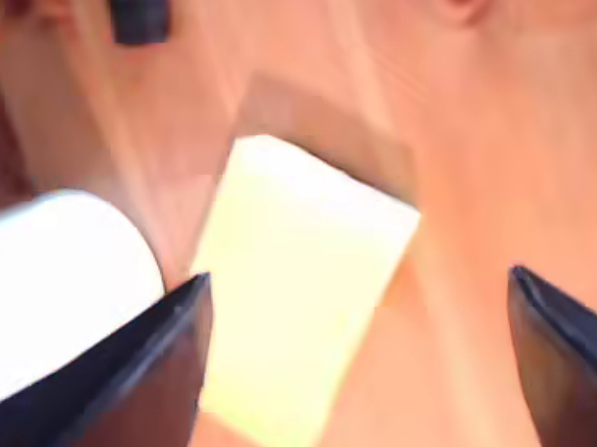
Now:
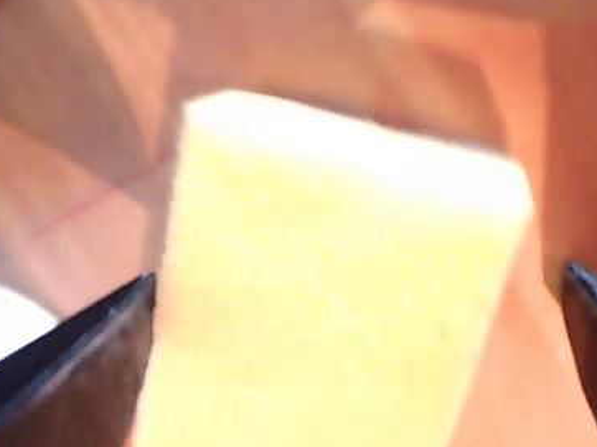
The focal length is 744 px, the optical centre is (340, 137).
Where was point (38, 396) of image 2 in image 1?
on the gripper
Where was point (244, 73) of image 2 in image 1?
[294, 129]
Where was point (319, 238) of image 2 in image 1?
[305, 237]
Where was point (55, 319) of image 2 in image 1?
[143, 237]
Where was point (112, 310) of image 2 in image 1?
on the gripper
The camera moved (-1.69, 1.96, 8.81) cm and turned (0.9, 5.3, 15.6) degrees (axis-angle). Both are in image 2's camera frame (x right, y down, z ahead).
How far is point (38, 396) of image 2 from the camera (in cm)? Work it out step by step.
Match in image 1: it moves with the camera, so can't triangulate
Depth: about 9.2 cm
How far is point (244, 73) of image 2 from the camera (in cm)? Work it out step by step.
Match in image 1: (294, 129)
Lens distortion: small
Corrected for the turn = (294, 129) rotated by (-0.9, -5.3, -15.6) degrees = (226, 163)
Disparity in y = 163 - 73 = 90 px
Pixels from centre = 163 - 137 = 26 px
Depth = (focal length * move down - pixels from centre * move ahead) / disparity = (744 * 1.96 - 26 * 8.81) / 90 = (1458.24 - 229.06) / 90 = 1229.18 / 90 = 13.7 cm
